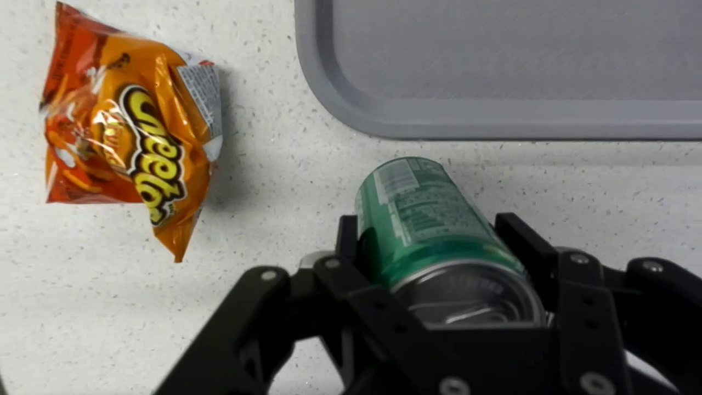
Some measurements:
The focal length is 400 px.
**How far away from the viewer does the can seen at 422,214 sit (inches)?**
5.7 in.

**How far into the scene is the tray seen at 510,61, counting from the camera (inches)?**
9.6 in.

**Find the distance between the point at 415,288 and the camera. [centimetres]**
12.2 cm.

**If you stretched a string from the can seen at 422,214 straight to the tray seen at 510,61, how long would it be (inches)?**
5.9 in.

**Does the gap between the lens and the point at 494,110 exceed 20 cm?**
Yes.

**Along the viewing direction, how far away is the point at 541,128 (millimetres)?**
244 mm.

